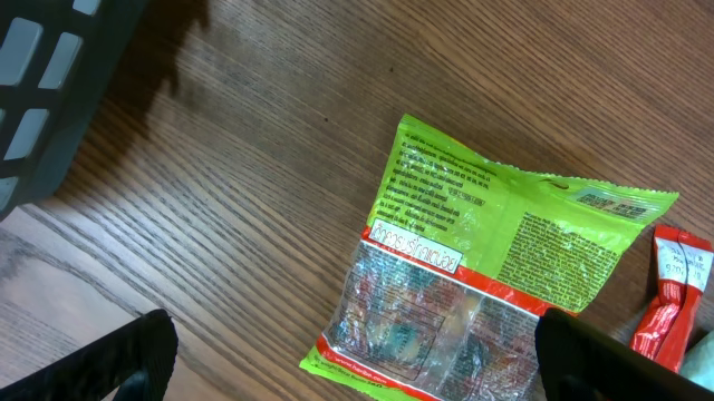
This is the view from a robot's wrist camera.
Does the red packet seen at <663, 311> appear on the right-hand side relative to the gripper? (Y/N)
Y

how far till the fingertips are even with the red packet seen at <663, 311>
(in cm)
8.3 cm

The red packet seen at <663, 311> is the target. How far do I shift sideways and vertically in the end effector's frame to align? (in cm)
17.1 cm to the right, 7.1 cm down

